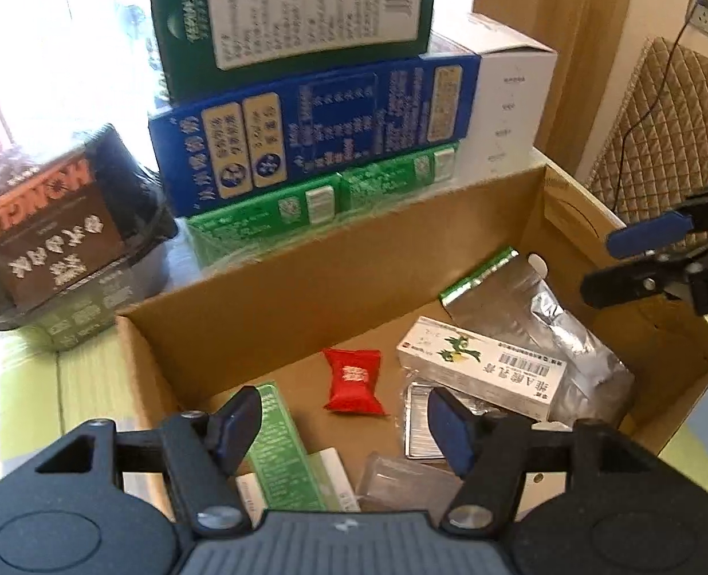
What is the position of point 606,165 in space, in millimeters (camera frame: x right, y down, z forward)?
(569, -275, 815)

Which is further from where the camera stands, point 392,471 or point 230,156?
point 230,156

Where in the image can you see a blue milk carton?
(321, 127)

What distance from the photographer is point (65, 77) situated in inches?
39.28

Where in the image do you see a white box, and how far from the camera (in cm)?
[515, 98], 40.2 cm

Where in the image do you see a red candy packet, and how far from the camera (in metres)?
[353,382], 0.304 metres

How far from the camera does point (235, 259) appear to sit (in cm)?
34.5

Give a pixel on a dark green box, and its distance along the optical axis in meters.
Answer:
(292, 1), 0.225 meters

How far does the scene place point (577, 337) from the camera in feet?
0.957

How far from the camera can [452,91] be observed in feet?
1.113

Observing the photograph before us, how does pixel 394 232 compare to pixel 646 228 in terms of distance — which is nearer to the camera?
pixel 646 228

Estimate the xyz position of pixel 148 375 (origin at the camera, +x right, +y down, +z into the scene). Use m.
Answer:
(-0.108, 0.046, 0.202)

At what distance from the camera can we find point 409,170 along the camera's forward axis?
378 mm

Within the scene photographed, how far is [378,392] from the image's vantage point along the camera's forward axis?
1.077ft

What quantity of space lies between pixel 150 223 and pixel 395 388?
235mm

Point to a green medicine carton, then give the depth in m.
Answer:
[286, 448], 0.220 m

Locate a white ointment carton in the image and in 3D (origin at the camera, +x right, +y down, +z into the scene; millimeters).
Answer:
[481, 373], at (90, 61, 288)

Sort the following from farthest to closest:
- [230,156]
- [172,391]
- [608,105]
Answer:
[608,105], [230,156], [172,391]

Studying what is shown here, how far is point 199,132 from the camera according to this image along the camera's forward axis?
26.5cm

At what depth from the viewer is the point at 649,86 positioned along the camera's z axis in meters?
0.645

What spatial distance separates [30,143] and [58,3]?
1.131 metres

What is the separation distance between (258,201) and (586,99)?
2.766ft

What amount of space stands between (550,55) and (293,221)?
0.327 m
